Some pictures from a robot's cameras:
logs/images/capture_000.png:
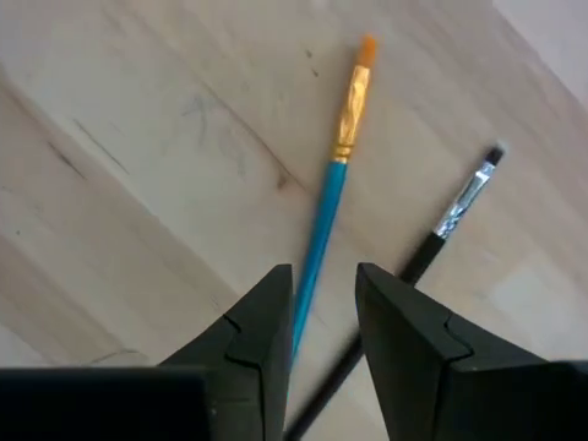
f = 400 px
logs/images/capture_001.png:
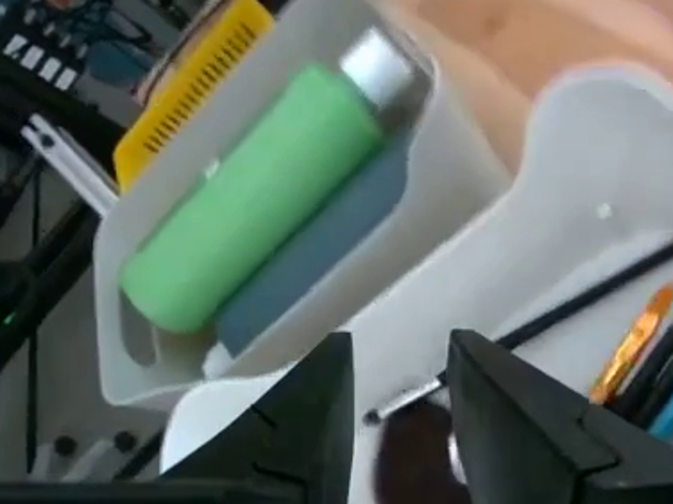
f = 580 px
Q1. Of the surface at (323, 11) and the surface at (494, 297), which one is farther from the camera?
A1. That would be the surface at (323, 11).

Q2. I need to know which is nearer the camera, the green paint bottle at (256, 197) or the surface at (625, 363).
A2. The surface at (625, 363) sits closer.

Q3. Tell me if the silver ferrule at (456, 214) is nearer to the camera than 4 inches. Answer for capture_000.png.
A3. No.

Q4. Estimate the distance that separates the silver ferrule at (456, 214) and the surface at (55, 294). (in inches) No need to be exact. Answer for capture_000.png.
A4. Around 6 inches.

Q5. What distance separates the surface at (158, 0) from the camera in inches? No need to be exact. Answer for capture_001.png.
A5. I'd estimate 57 inches.

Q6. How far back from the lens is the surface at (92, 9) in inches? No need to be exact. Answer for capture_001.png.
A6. 57 inches.

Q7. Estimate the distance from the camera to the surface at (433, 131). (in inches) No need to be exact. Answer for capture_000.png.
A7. Depth: 6 inches.

